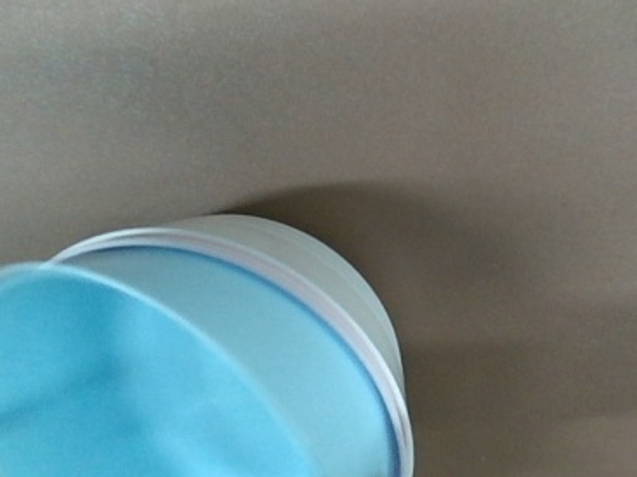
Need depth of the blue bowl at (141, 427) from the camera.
about 21 cm
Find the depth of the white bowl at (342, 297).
about 18 cm
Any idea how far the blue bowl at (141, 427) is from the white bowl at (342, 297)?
about 8 cm
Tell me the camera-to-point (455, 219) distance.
about 19 cm
